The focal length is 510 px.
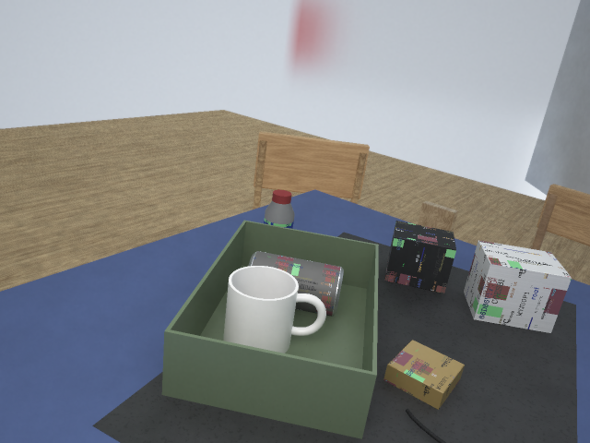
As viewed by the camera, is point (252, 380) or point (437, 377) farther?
point (437, 377)

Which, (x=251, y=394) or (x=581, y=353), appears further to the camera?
(x=581, y=353)

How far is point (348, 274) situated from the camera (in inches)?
29.69

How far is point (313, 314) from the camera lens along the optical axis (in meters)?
0.674

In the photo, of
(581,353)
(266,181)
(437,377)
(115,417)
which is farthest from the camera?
(266,181)

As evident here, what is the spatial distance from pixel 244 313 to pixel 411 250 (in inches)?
12.68

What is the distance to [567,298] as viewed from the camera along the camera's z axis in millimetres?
821

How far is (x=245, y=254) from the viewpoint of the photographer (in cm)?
76.9

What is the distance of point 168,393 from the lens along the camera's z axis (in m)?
0.503

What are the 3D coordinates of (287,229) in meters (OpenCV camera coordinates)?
(-0.011, 0.011, 0.744)

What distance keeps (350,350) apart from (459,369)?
12.4cm

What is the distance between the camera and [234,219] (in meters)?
0.951

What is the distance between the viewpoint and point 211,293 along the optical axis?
0.618 meters

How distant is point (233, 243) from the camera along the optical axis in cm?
69.1

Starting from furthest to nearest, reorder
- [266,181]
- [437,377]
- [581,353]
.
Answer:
[266,181]
[581,353]
[437,377]

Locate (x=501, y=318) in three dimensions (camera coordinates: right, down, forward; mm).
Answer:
(288, 136, 713)

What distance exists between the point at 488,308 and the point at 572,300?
207 mm

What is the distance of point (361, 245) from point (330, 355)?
19.4cm

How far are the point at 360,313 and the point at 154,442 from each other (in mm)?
330

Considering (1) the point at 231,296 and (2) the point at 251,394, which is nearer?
(2) the point at 251,394

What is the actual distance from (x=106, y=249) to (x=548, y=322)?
2.407m

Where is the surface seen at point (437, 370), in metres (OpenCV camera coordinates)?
(0.157, 0.164, 0.562)

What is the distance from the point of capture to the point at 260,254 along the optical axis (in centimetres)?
66.9
